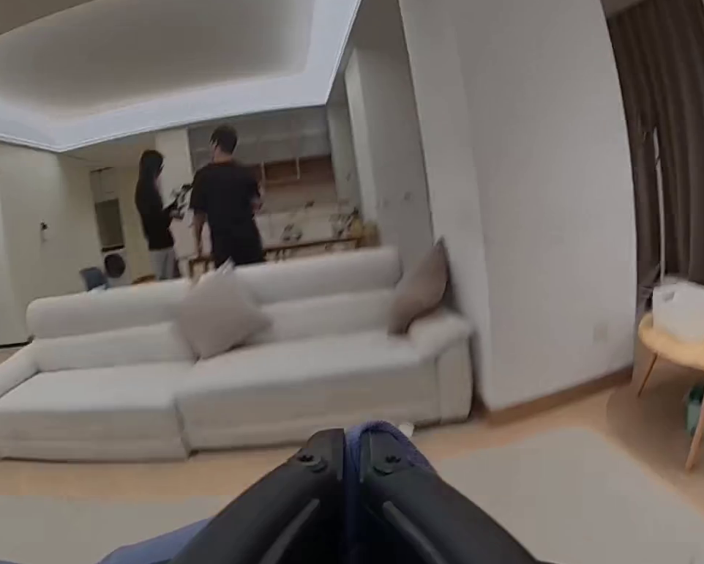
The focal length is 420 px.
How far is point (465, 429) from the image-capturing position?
1.738m

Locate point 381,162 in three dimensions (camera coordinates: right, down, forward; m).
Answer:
(0.255, -1.019, 3.446)

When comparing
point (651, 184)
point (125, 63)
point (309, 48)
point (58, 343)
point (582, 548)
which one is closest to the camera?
point (582, 548)

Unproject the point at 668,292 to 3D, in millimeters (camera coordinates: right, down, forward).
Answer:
(1321, 60, 1418)

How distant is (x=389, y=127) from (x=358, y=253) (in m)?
1.599

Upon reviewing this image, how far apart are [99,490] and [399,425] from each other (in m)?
1.370

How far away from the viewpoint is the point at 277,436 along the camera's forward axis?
174.1 centimetres

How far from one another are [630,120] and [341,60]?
2675mm

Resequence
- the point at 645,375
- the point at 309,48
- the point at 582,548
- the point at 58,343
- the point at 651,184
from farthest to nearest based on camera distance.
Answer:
the point at 309,48 > the point at 651,184 > the point at 58,343 > the point at 645,375 > the point at 582,548

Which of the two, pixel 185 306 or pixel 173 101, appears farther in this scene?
pixel 173 101

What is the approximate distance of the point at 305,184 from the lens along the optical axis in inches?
213.51

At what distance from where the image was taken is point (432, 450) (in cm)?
163.2

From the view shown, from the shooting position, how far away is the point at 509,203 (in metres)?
1.507

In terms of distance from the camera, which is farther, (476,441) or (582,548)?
(476,441)

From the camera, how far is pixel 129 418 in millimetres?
1648

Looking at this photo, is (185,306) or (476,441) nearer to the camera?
(476,441)

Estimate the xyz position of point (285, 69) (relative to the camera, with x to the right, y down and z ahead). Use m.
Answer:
(-0.778, -2.465, 4.386)

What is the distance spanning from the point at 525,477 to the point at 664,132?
3.068 metres

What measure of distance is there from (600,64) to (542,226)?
0.817 meters

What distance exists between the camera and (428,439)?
1.717 meters

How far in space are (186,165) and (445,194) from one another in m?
4.494

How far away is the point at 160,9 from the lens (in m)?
2.387

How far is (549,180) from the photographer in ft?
4.978
